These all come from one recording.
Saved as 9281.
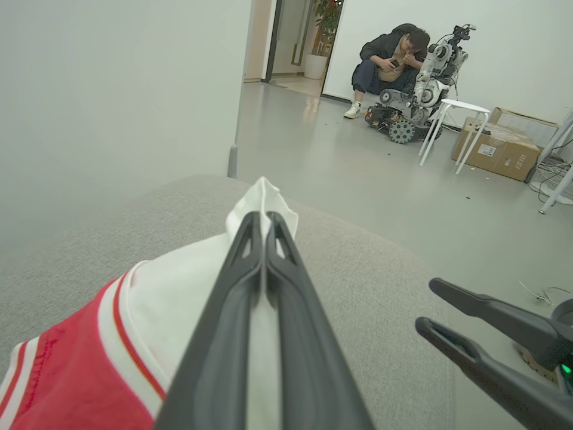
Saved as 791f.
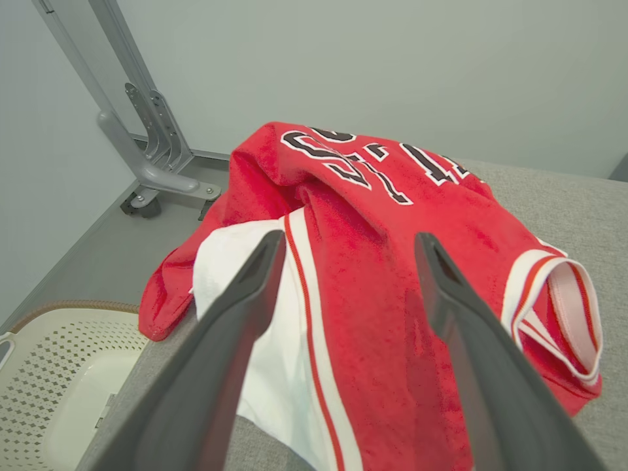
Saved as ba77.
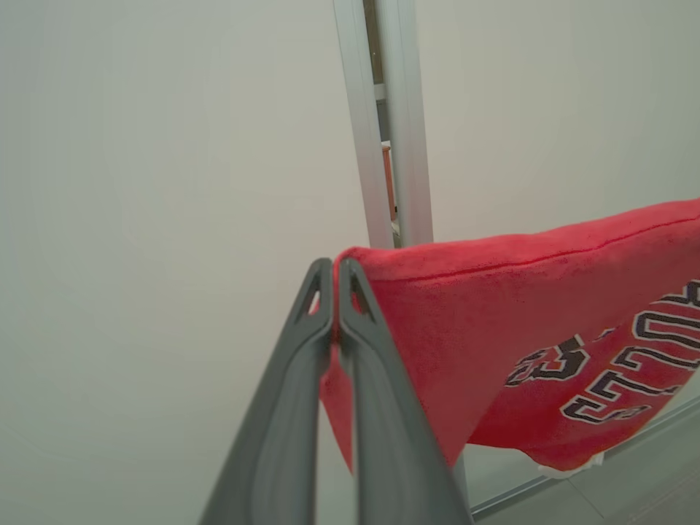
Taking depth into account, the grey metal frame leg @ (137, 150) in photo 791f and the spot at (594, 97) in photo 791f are 2.9 feet apart.
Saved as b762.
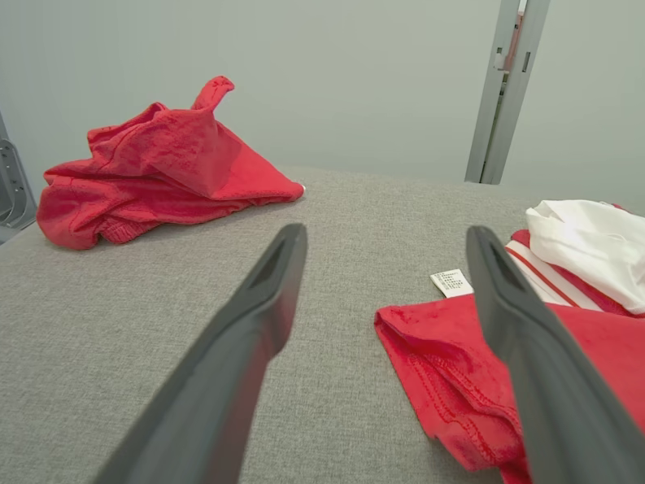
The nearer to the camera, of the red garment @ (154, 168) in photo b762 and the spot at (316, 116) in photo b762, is the red garment @ (154, 168) in photo b762.
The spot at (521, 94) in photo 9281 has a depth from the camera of 9.6 feet.
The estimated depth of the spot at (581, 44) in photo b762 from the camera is 2.0 feet.
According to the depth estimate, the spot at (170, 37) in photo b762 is 2.4 feet from the camera.
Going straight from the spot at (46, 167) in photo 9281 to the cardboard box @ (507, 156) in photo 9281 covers 10.1 feet.
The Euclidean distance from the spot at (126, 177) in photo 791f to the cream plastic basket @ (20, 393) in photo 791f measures 1.5 feet.
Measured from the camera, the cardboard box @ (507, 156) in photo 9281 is 8.4 feet away.
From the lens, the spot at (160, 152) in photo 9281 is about 2.7 feet away.
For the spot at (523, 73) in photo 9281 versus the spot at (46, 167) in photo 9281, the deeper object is the spot at (523, 73) in photo 9281.
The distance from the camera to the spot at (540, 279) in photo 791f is 0.5 feet.
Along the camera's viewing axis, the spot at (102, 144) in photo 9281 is 2.1 feet out.
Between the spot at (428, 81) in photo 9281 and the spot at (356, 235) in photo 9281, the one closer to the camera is the spot at (356, 235) in photo 9281.
